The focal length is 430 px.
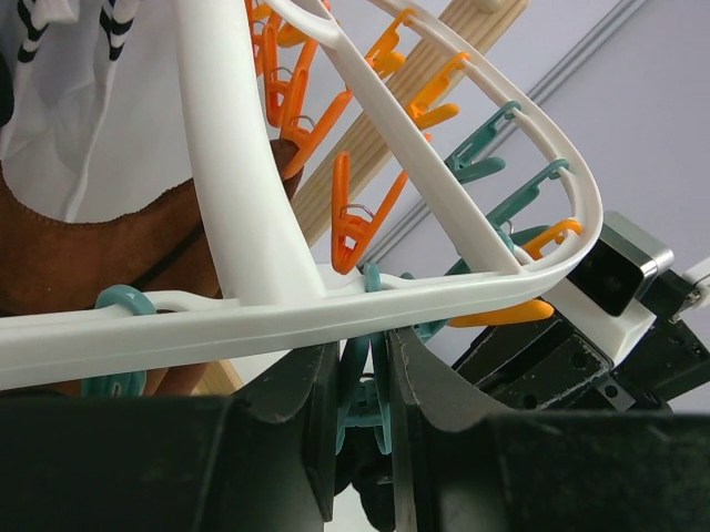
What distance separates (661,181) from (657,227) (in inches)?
3.32

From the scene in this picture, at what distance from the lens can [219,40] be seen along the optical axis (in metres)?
0.145

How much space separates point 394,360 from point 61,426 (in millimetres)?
75

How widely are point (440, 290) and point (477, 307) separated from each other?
0.69 inches

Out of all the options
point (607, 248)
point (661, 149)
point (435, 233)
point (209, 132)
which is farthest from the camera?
point (435, 233)

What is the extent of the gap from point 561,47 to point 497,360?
0.817 m

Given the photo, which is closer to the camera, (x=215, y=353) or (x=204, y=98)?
(x=215, y=353)

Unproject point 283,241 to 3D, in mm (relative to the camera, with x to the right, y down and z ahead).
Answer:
(-21, -7, 120)

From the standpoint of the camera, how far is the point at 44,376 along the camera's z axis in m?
0.086

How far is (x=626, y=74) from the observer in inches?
31.70

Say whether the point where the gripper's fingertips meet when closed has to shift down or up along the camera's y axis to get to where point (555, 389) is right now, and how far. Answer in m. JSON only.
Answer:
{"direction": "down", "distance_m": 0.042}

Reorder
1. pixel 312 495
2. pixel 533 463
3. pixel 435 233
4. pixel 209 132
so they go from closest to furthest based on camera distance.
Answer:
pixel 533 463
pixel 312 495
pixel 209 132
pixel 435 233

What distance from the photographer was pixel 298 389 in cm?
8.2

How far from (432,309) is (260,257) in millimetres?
50

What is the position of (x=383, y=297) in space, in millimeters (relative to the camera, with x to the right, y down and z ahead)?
(6, 8, 115)

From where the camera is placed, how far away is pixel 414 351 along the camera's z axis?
0.104 m

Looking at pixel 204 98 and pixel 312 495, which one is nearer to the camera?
pixel 312 495

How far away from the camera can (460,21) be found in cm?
33.6

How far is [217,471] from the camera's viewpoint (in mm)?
34

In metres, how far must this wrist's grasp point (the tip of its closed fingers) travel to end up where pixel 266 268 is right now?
0.047

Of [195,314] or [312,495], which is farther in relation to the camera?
[195,314]

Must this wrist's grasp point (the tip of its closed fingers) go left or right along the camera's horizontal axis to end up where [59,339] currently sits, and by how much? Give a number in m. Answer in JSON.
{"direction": "left", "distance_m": 0.061}

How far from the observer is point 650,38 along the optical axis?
2.565ft

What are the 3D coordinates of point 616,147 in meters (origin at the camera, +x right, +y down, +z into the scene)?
(0.487, -0.227, 0.818)

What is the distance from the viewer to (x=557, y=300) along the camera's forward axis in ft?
0.764

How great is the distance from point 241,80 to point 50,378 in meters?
0.104

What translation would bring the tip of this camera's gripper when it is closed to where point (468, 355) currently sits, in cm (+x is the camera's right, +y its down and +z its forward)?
(5.9, 3.0, 9.1)
